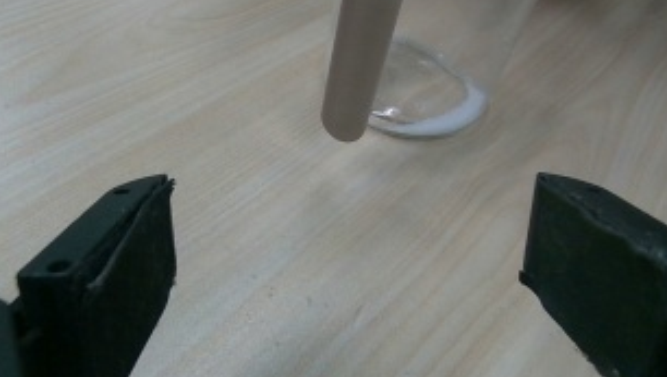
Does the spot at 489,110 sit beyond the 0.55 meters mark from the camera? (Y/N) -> N
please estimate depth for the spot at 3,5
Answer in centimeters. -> 23.5 centimeters
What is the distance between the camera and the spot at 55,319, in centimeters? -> 6.3 centimeters
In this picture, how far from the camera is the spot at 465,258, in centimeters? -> 17.6 centimeters
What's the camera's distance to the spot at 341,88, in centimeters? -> 15.5 centimeters
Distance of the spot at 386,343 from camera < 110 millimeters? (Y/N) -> N
